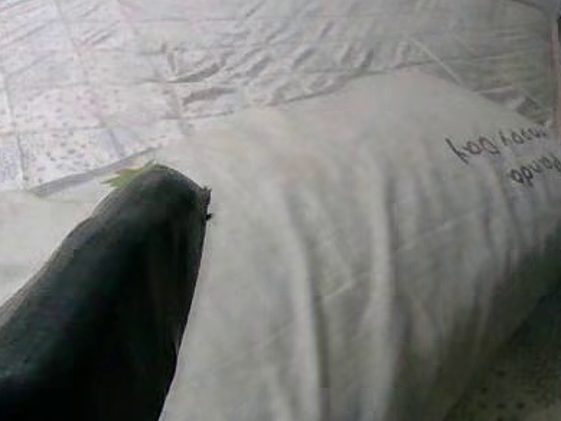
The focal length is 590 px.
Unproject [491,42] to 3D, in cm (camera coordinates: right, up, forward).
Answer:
(38.8, 30.9, 103.9)

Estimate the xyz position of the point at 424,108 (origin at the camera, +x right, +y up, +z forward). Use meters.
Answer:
(0.134, 0.094, 0.534)

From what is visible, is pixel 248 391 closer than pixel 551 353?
Yes

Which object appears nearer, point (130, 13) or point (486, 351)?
point (486, 351)

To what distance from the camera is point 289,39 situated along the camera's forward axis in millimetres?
956

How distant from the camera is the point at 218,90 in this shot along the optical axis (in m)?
0.82

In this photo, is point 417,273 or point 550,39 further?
point 550,39

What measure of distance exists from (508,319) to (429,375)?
0.366 ft

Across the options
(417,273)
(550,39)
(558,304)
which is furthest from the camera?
(550,39)

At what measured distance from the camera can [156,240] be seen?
8.1 centimetres

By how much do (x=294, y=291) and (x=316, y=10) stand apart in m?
0.80

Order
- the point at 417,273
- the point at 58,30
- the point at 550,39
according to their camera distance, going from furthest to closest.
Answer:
the point at 550,39, the point at 58,30, the point at 417,273

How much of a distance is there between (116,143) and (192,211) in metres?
0.64

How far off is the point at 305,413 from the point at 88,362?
0.920ft

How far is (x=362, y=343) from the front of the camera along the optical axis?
1.173ft

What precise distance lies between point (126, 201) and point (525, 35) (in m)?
1.17

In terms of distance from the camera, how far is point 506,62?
986mm

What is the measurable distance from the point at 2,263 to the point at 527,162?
416 millimetres

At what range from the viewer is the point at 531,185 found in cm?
48.9

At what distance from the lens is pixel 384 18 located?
1068 mm

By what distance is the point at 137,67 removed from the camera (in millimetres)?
838

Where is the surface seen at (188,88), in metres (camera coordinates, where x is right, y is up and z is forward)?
(-0.122, 0.165, 0.812)

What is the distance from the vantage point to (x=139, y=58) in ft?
2.80
